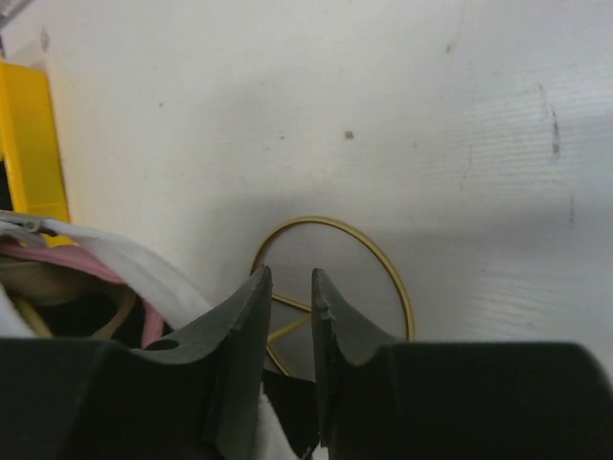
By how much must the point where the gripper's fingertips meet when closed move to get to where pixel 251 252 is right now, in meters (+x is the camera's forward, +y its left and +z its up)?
(0.163, 0.040, 0.003)

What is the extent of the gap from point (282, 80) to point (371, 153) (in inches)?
3.44

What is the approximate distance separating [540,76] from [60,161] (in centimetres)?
56.2

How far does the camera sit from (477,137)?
0.640 feet

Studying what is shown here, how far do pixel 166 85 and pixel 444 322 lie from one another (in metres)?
0.309

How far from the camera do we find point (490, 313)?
20.6cm

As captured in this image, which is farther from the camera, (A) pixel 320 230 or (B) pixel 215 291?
(B) pixel 215 291

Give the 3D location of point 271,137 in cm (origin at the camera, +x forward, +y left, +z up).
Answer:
(27.8, 2.6, 7.3)

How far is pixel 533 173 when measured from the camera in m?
0.183

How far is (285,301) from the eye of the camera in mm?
296

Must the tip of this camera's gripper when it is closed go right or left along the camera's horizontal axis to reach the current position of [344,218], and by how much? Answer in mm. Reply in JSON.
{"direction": "right", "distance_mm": 31}

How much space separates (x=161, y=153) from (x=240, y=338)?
1.024 ft

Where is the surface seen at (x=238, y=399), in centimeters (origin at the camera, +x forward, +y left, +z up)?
(10.1, 1.9, -4.4)

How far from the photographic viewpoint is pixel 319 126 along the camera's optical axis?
0.826 feet

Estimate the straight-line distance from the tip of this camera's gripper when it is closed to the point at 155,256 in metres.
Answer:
0.055

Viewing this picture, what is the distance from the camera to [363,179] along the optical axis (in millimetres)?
239

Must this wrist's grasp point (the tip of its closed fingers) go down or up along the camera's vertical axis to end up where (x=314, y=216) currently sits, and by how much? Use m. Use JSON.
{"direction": "up", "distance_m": 0.031}

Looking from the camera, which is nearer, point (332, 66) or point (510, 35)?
point (510, 35)

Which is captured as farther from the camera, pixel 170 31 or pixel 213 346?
pixel 170 31

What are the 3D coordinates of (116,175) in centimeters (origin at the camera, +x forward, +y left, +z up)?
(42.6, 21.8, 6.9)

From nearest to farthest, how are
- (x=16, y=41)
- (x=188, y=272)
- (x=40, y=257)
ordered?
(x=40, y=257) < (x=188, y=272) < (x=16, y=41)

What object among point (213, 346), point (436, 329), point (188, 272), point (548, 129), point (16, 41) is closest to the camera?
point (213, 346)

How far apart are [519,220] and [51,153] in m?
0.556

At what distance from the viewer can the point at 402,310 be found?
23.8cm

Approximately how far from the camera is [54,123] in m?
0.502

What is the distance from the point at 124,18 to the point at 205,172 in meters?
0.184

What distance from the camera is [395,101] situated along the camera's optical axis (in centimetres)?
21.8
